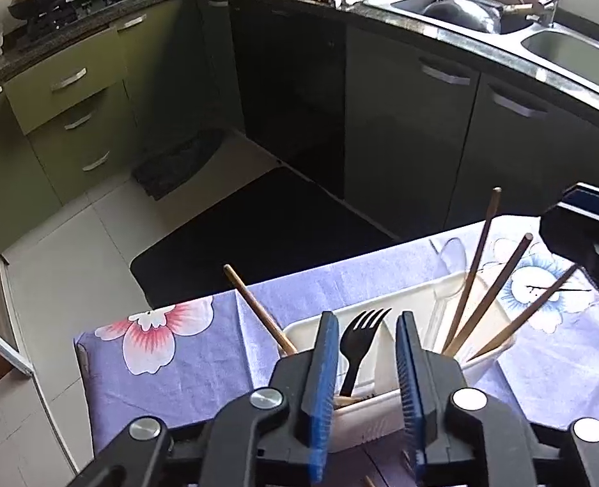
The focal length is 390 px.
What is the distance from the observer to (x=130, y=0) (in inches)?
49.18

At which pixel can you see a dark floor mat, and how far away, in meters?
(267, 239), 1.457 meters

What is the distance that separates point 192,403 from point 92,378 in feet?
0.45

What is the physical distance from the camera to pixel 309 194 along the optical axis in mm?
1586

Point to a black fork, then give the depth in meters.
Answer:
[363,341], 0.267 meters

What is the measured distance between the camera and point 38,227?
5.065 ft

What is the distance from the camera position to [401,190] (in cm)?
116.1

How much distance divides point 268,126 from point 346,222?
20.64 inches

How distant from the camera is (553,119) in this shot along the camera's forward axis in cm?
62.8

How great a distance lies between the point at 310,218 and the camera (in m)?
1.50

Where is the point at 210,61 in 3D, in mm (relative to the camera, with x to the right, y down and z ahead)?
(-432, -810, 1624)

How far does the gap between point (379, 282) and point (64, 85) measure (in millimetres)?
1352

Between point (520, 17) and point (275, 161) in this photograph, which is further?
point (275, 161)

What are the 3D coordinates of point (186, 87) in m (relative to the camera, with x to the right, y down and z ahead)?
(-0.542, -0.704, 1.664)

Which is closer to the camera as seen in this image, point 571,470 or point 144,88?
point 571,470

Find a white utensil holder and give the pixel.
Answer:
[433, 303]

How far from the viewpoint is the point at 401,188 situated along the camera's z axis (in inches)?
45.72

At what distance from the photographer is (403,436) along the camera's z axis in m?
0.33

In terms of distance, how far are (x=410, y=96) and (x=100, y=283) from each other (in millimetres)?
1286

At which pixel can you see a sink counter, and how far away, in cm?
[593, 66], 78.1 cm

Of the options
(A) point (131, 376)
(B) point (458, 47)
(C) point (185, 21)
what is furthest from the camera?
(C) point (185, 21)
